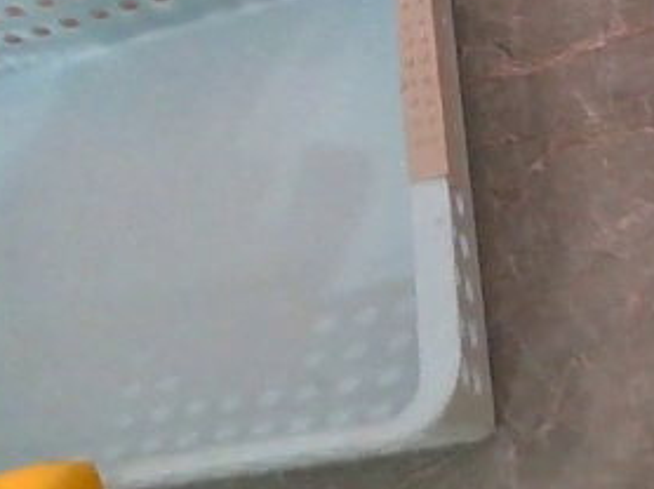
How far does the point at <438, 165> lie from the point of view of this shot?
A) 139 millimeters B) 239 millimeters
B
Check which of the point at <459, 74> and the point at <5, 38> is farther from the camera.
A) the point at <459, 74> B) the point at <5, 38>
B
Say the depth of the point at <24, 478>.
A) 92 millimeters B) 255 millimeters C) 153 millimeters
A
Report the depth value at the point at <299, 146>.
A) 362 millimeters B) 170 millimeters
A
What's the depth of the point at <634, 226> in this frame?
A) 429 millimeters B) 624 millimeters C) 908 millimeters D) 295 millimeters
D
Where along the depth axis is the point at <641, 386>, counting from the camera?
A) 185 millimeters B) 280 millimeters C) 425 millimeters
B
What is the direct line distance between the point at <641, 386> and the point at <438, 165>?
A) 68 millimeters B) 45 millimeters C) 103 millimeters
C
